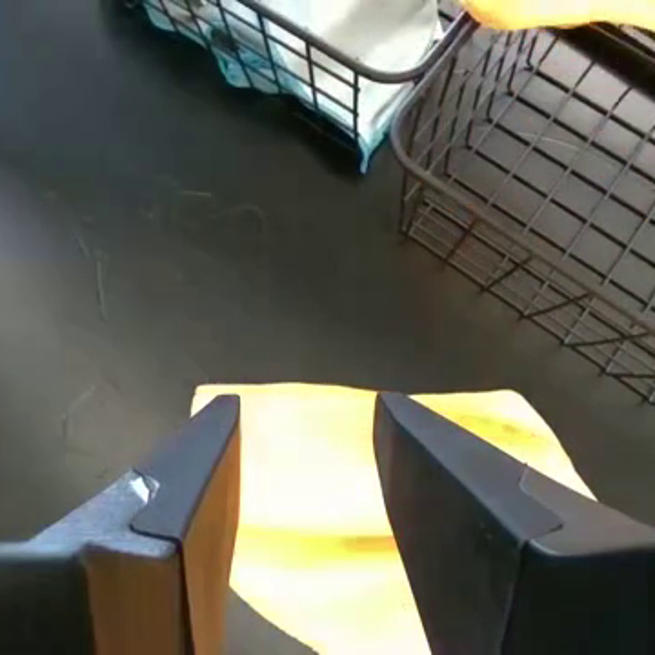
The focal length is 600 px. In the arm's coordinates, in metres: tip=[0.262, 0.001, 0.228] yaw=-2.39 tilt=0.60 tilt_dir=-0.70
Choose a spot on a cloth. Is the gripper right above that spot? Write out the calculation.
Cloth: at (319, 575)
Where the gripper would land: (317, 453)
Error right in the picture ≈ 0.000 m
Error up in the picture ≈ -0.062 m
Picture right, in the arm's axes = (cos(yaw), sin(yaw)) = (cos(-2.39), sin(-2.39)) = (-0.731, -0.683)
Picture up, in the arm's axes = (-sin(yaw), cos(yaw)) = (0.683, -0.731)
Move = error right × picture right + error up × picture up = 0.000 × (-0.731, -0.683) + (-0.062) × (0.683, -0.731) = (-0.042, 0.045) m
New position = tip + move = (0.262, 0.001) + (-0.042, 0.045) = (0.220, 0.046) m
Length of the move = √((-0.042)² + 0.045²) = 0.062 m
Lined up (within 0.02 m)? 0.062 ≥ 0.02, so no
